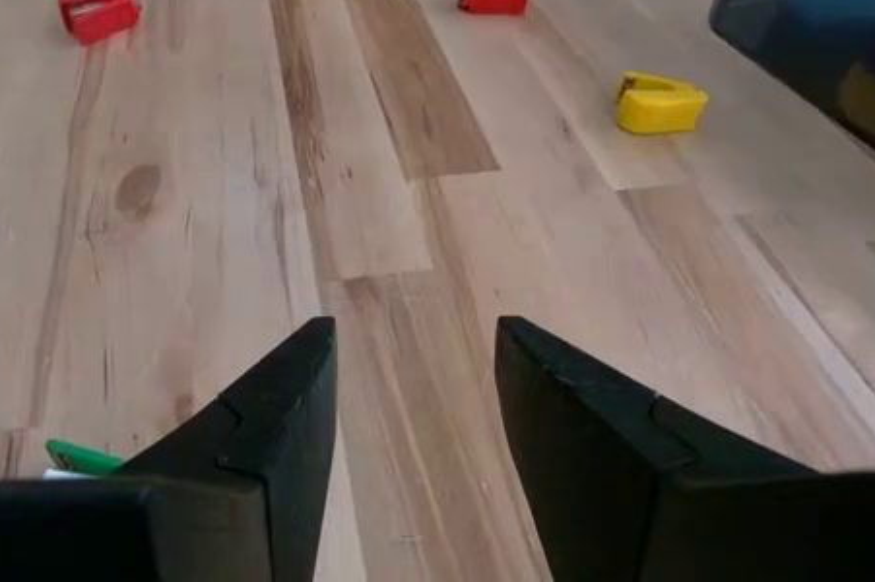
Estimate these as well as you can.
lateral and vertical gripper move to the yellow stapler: Right 124 mm, up 10 mm.
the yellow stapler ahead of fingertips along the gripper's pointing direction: 197 mm.
